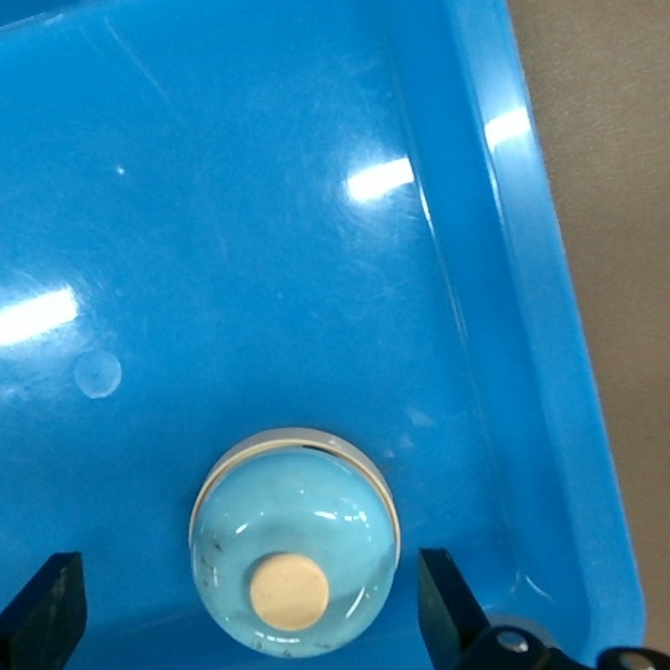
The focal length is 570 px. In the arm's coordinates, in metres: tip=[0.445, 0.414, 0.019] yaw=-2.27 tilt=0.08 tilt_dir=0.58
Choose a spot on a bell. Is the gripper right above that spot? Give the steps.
Bell: pixel (295, 560)
Going straight down, the gripper lands at: (250, 560)
Error right in the image ≈ 0.014 m
Error up in the image ≈ 0.008 m
Image right, in the arm's axes = (cos(yaw), sin(yaw)) = (cos(-2.27), sin(-2.27)) = (-0.644, -0.765)
Image up, in the arm's axes = (-sin(yaw), cos(yaw)) = (0.765, -0.644)
Move = error right × image right + error up × image up = 0.014 × (-0.644, -0.765) + 0.008 × (0.765, -0.644) = (-0.003, -0.016) m
Goal = tip + move = (0.445, 0.414) + (-0.003, -0.016) = (0.442, 0.398) m
Distance to move = √((-0.003)² + (-0.016)²) = 0.016 m
Lined up (within 0.02 m)? 0.016 < 0.02, so yes
